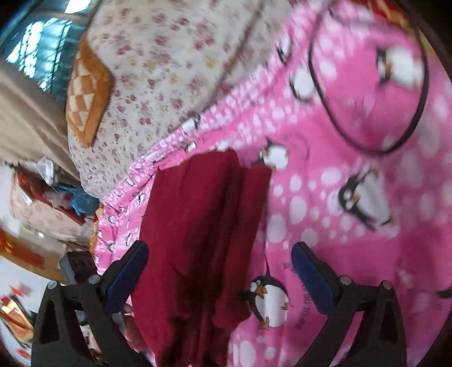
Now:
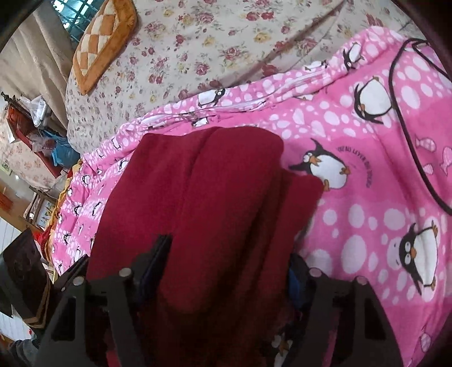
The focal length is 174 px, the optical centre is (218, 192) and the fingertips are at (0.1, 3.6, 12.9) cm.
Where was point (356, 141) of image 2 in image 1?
[297, 125]
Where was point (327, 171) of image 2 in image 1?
[275, 158]
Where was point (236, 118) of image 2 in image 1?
[215, 136]
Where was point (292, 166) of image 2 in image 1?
[252, 163]
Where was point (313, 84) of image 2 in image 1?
[262, 87]
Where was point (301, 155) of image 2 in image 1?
[258, 152]
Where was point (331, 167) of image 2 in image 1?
[278, 154]
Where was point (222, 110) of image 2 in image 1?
[203, 132]
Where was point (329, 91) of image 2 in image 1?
[274, 89]
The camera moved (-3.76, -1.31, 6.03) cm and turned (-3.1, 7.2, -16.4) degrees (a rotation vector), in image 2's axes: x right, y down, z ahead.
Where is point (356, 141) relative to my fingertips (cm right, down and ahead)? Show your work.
Match in image 1: (297, 125)
Lens distortion: too large to triangulate
Estimated depth ~ 11.2 cm
Right of the camera ~ 12.1 cm
Down from the camera ~ -4.6 cm
Offset = (right, down, depth) - fingertips = (12.1, -4.6, 11.2) - (0.1, 3.6, 12.9) = (12.0, -8.2, -1.7) cm
Between the fingers? no
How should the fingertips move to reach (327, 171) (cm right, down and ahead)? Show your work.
Match in image 1: (275, 158)
Lens distortion: too large to triangulate
Estimated depth ~ 11.3 cm
Right of the camera ~ 8.3 cm
Down from the camera ~ -1.6 cm
Offset = (right, down, depth) - fingertips = (8.3, -1.6, 11.3) - (0.1, 3.6, 12.9) = (8.2, -5.2, -1.6) cm
Between the fingers? no
